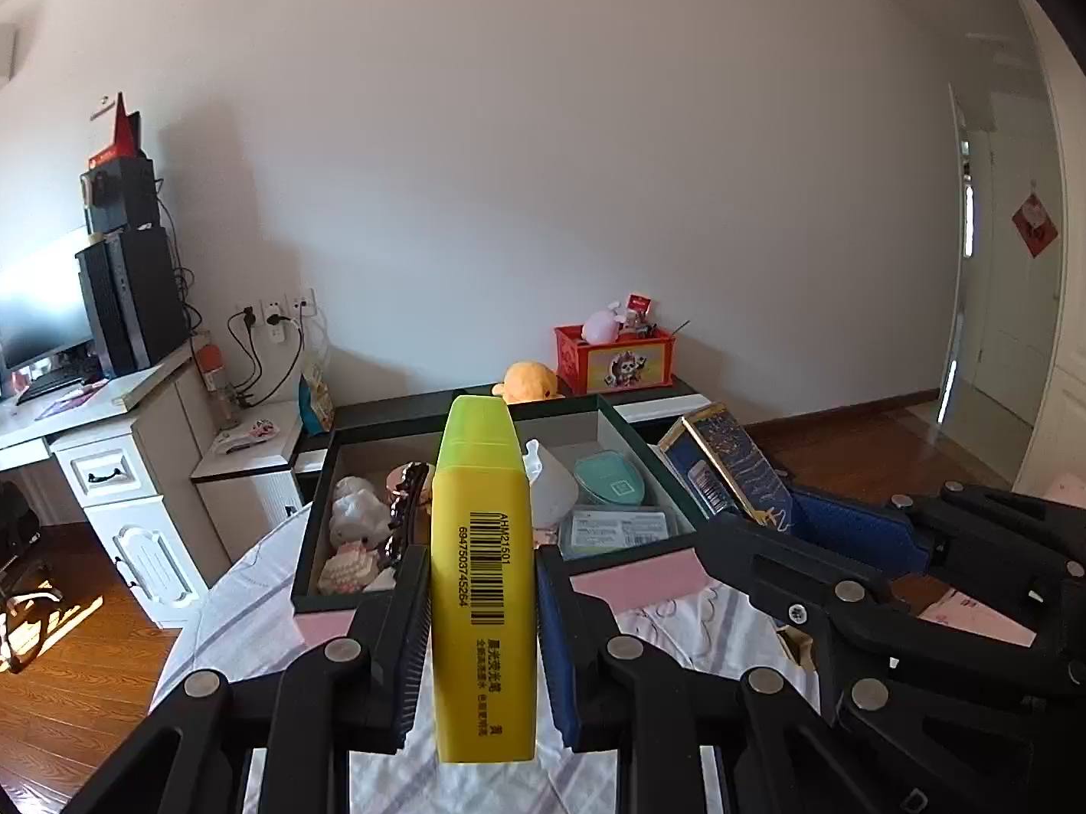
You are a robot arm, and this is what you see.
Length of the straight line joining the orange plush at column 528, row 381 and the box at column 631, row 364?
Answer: 35 cm
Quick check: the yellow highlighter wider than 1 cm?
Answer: yes
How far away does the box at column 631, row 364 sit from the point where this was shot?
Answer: 135 cm
